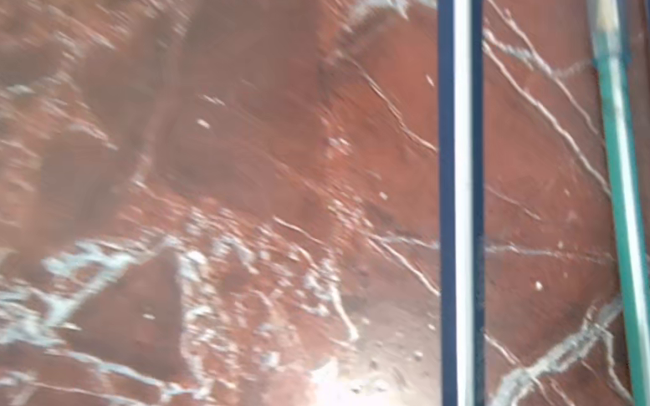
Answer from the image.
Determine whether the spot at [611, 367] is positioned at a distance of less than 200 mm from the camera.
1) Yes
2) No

1) Yes

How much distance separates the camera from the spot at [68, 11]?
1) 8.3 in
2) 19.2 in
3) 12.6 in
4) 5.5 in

1) 8.3 in

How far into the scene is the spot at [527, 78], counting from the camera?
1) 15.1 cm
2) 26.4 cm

1) 15.1 cm

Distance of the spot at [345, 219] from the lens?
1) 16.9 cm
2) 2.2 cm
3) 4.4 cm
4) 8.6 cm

1) 16.9 cm

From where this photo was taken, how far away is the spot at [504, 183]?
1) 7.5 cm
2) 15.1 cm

2) 15.1 cm

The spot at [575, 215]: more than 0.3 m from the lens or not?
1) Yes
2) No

2) No

